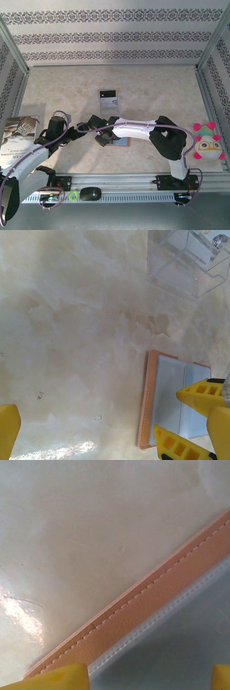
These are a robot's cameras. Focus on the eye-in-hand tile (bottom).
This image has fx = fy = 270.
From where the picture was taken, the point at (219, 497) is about 10 centimeters away.
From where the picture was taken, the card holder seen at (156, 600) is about 10 centimeters away.
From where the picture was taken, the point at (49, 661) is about 11 centimeters away.
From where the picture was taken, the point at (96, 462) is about 10 centimeters away.
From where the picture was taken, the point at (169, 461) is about 9 centimeters away.
